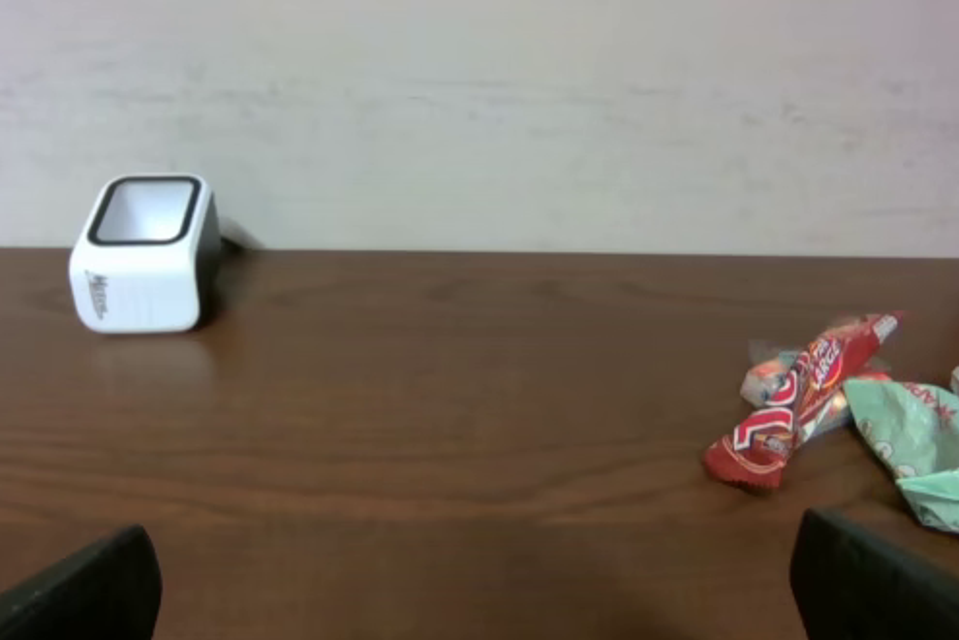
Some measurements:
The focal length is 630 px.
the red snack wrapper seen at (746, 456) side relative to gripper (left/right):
Right
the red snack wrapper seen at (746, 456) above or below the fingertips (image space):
Above
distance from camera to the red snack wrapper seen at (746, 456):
13.2in
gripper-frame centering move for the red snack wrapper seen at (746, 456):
Right by 5.9in, then down by 4.8in
